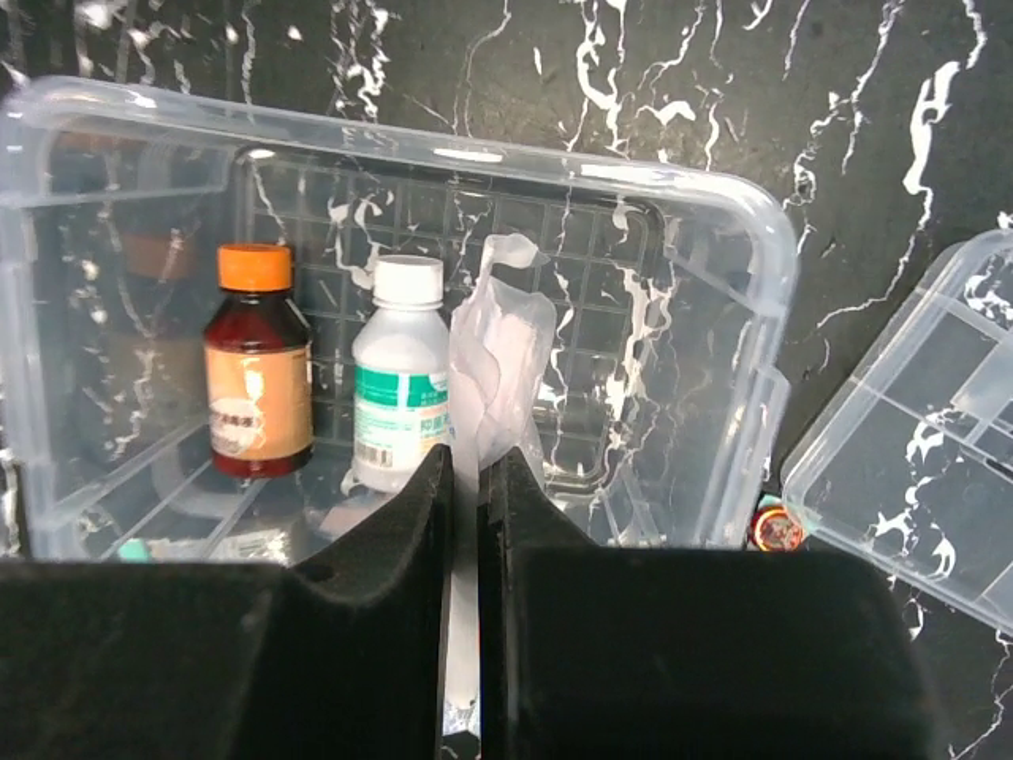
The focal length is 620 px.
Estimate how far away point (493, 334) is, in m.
0.158
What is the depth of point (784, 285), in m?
0.166
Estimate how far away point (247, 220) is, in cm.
28.2
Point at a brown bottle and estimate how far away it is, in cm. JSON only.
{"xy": [258, 333], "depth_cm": 25.6}
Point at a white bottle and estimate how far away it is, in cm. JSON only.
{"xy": [402, 347], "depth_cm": 25.5}
